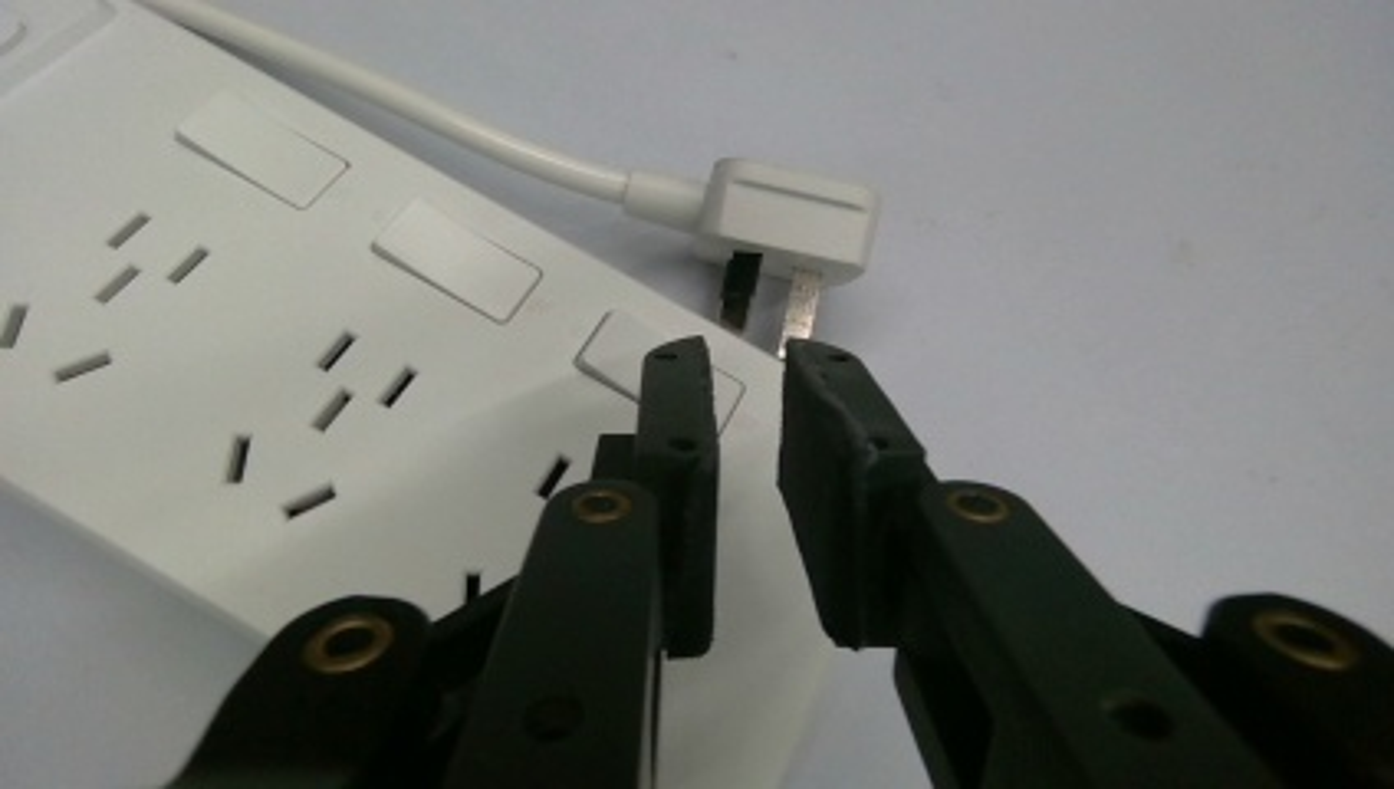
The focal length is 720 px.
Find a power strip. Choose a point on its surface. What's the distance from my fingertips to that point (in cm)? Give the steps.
Where the fingertips would meet: at (760, 407), depth: about 11.2 cm
Power strip: at (317, 356), depth: about 12.4 cm
Forward = object depth - fingertip depth = 12.4 - 11.2 = 1.2 cm
Right of the fingertips: about -7.6 cm
Down from the fingertips: about -0.9 cm
Straight-line distance = sqrt(forward^2 + right^2 + down^2) = sqrt(1.2^2 + (-7.6)^2 + (-0.9)^2) = 7.7 cm
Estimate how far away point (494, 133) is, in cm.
15.7
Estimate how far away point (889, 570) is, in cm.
7.9
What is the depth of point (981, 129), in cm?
21.0
